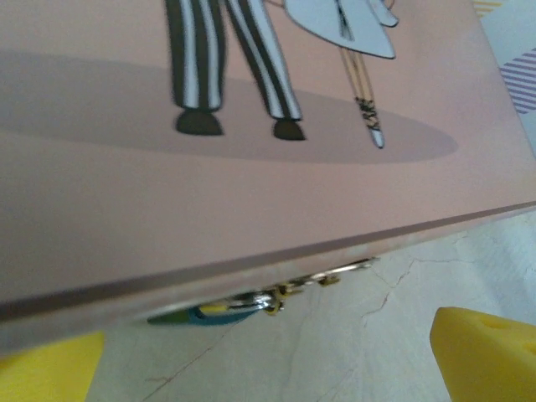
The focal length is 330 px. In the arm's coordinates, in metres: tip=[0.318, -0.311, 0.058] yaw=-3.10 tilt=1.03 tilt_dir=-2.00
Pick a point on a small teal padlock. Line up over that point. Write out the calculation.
Small teal padlock: pixel (194, 316)
Where the gripper would land: (204, 331)
Offset right in the image ≈ -0.004 m
Offset up in the image ≈ 0.005 m
Image right, in the arm's axes = (cos(yaw), sin(yaw)) = (cos(-3.10), sin(-3.10)) = (-0.999, -0.042)
Image up, in the arm's axes = (-sin(yaw), cos(yaw)) = (0.042, -0.999)
Move = offset right * image right + offset up * image up = -0.004 * (-0.999, -0.042) + 0.005 * (0.042, -0.999) = (0.004, -0.005) m
New position = tip + move = (0.318, -0.311) + (0.004, -0.005) = (0.322, -0.316) m
Distance to move = sqrt(0.004^2 + (-0.005)^2) = 0.006 m
Already lined up (within 0.02 m)? 0.006 < 0.02, so yes
